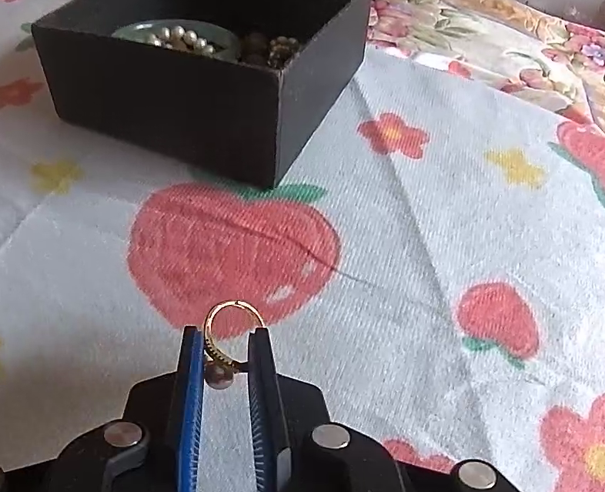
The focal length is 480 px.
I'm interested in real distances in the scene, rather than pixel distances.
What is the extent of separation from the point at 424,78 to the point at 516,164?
3.25 inches

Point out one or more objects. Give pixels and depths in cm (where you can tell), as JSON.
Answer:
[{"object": "thin gold ring", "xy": [234, 323]}, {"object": "open black cardboard box", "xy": [205, 92], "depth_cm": 16.8}]

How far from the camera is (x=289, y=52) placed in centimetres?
23.9

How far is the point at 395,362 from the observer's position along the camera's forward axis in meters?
0.152

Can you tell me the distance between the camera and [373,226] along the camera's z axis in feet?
0.620

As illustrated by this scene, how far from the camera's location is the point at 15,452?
0.117m

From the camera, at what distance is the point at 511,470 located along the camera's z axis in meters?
0.130

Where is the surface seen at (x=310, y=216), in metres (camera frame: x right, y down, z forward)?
(0.003, -0.012, 0.189)

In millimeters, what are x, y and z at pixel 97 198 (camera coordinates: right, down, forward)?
(-86, -20, 186)

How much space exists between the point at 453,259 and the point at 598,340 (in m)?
0.072

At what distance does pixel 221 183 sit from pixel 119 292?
6.6 cm

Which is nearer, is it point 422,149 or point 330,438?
point 330,438

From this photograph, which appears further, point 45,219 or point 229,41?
point 229,41

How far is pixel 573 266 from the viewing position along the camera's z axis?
18.5cm

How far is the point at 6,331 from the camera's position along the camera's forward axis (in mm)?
142

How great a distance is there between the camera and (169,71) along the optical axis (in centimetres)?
16.7

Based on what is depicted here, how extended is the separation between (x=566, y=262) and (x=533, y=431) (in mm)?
82

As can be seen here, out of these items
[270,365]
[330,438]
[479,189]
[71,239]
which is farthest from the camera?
[479,189]
